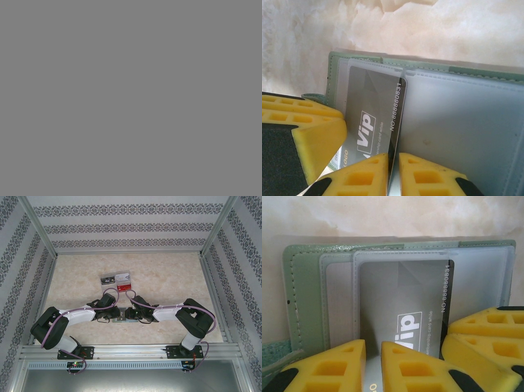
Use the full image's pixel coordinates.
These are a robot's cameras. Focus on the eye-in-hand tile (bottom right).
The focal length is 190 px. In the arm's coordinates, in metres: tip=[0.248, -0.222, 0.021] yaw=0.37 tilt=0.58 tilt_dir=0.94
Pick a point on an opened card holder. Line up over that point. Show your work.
Opened card holder: at (302, 288)
Spot straight below the gripper: (371, 348)
Error right in the image ≈ -0.031 m
Error up in the image ≈ 0.033 m
Image right, in the arm's axes = (cos(yaw), sin(yaw)) = (cos(0.37), sin(0.37)) = (0.932, 0.362)
Image up, in the arm's axes = (-sin(yaw), cos(yaw)) = (-0.362, 0.932)
Move = error right · image right + error up · image up = -0.031 · (0.932, 0.362) + 0.033 · (-0.362, 0.932) = (-0.041, 0.020) m
Goal = tip + move = (0.248, -0.222) + (-0.041, 0.020) = (0.207, -0.202) m
Length of the move = √((-0.041)² + 0.020²) = 0.046 m
Lined up already (within 0.02 m)? 0.046 ≥ 0.02, so no
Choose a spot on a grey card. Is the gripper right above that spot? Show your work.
Grey card: at (413, 294)
Spot straight below the gripper: (371, 348)
Error right in the image ≈ 0.023 m
Error up in the image ≈ 0.025 m
Image right, in the arm's axes = (cos(yaw), sin(yaw)) = (cos(0.37), sin(0.37)) = (0.932, 0.362)
Image up, in the arm's axes = (-sin(yaw), cos(yaw)) = (-0.362, 0.932)
Move = error right · image right + error up · image up = 0.023 · (0.932, 0.362) + 0.025 · (-0.362, 0.932) = (0.012, 0.032) m
Goal = tip + move = (0.248, -0.222) + (0.012, 0.032) = (0.260, -0.190) m
Length of the move = √(0.012² + 0.032²) = 0.034 m
Lined up (within 0.02 m)? 0.034 ≥ 0.02, so no
